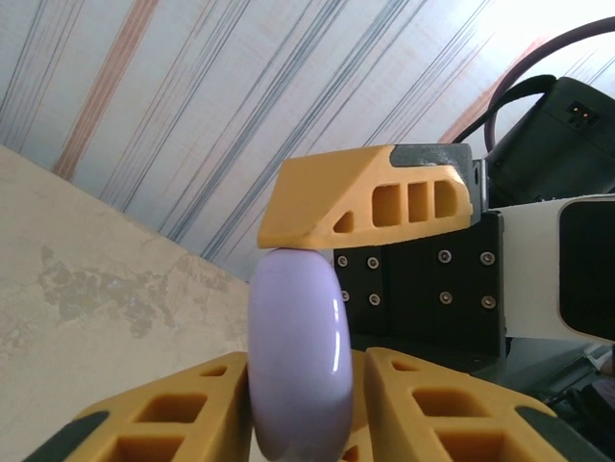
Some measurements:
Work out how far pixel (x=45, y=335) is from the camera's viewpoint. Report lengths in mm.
400
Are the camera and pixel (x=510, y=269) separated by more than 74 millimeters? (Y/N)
Y.
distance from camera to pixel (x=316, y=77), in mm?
613
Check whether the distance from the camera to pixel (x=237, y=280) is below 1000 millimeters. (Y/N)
Y.
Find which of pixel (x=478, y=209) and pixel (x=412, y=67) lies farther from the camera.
pixel (x=412, y=67)
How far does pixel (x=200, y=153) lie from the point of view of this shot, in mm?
660
